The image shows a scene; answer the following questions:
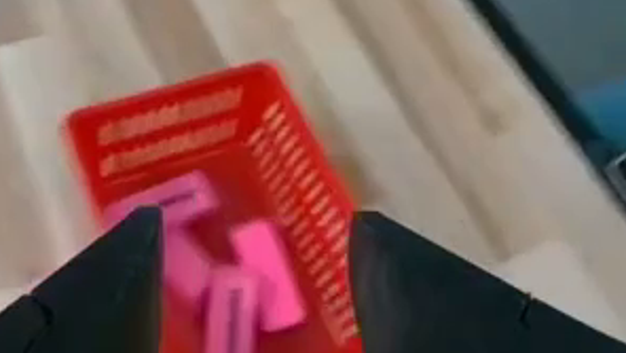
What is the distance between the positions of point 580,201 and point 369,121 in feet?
0.438

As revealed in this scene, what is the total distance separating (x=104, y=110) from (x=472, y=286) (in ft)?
0.855

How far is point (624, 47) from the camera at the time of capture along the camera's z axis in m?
1.871

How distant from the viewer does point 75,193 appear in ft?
1.143

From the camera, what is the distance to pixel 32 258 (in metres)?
0.326

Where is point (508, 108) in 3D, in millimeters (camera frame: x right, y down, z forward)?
(122, -44, 460)

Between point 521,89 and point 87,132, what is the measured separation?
0.289m

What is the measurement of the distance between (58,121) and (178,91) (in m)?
0.084

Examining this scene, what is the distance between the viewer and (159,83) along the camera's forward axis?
39.6 cm

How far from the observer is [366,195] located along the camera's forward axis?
0.399 m

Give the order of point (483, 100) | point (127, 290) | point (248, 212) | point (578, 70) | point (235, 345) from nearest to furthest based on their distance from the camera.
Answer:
point (127, 290), point (235, 345), point (248, 212), point (483, 100), point (578, 70)

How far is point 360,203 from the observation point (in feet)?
1.297

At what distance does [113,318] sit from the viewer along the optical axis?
69 millimetres

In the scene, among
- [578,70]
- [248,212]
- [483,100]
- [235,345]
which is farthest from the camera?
[578,70]

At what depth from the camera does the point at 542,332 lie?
0.237ft

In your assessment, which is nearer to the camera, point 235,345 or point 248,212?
point 235,345

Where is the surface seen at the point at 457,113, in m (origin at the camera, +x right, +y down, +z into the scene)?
(0.088, -0.040, 0.447)

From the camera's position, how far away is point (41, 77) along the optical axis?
37.4 cm

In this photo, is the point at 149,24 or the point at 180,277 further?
the point at 149,24

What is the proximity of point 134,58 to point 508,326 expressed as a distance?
360 millimetres

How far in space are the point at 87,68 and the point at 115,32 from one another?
32mm

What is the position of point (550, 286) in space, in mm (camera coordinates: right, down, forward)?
(127, 59, 405)

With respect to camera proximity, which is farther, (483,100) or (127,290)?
(483,100)
